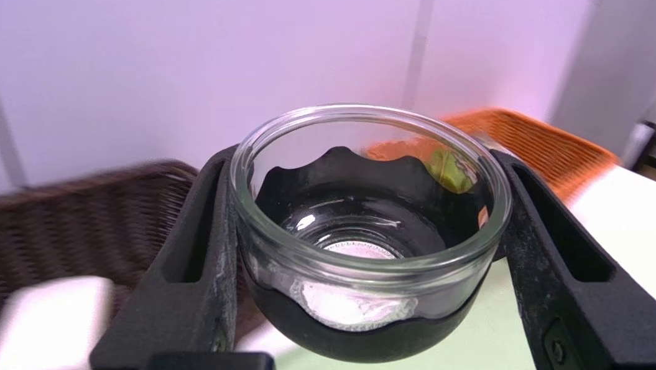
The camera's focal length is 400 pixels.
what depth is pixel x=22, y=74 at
about 27.2 cm

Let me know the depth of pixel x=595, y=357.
about 6.8 cm

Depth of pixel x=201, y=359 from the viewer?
about 6.3 cm

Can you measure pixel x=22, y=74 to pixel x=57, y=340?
about 18.2 cm

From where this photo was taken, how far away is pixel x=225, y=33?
about 33.6 cm

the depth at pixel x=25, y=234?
about 30.5 cm

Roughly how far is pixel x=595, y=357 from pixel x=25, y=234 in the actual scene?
about 36.2 cm

